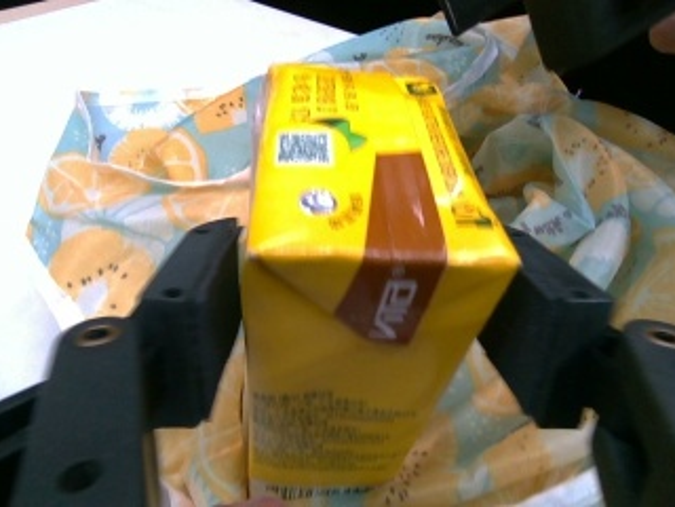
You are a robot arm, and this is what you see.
Is the cloth bag @ x=604, y=180 in front of the carton @ x=351, y=212, as seen from the camera?
A: No
B: Yes
A
Is the surface at x=517, y=178 in front of the surface at x=397, y=362, as seen from the camera?
A: Yes
B: No
B
Is the surface at x=127, y=351 in front of the surface at x=570, y=108, as seen from the camera?
A: Yes
B: No
A
Can you tell how far the surface at x=418, y=328 is from the camera?
A: 37 cm
B: 8 cm
C: 4 cm
D: 17 cm
B
